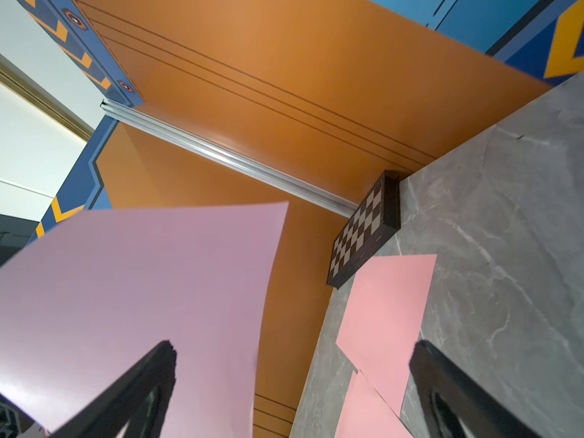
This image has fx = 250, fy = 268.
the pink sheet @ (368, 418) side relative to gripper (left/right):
right
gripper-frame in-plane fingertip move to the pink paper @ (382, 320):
15.7 centimetres to the right, then 26.9 centimetres down
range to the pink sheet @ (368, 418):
38.0 centimetres
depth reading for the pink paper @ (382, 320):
44.1 centimetres
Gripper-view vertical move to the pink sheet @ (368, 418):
down
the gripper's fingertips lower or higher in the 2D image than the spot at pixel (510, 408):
higher
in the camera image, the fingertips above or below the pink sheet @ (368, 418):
above
